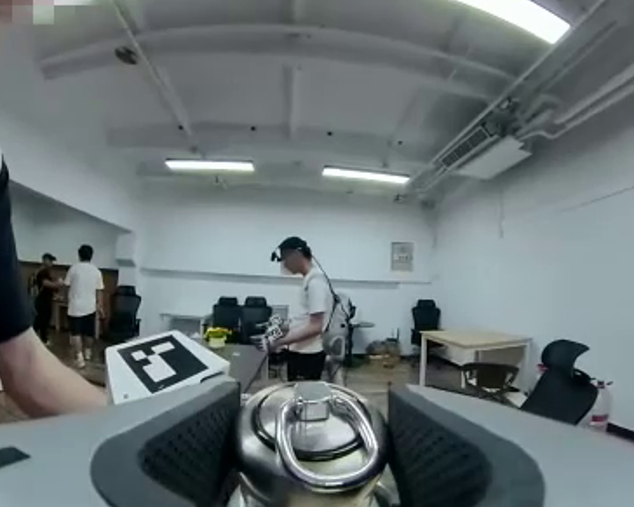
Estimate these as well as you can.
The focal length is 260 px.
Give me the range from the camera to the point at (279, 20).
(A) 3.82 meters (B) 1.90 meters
B
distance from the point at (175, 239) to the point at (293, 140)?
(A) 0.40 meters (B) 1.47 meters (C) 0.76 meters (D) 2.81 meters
D
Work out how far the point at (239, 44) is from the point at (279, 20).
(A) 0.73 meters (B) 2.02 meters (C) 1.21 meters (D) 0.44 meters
D
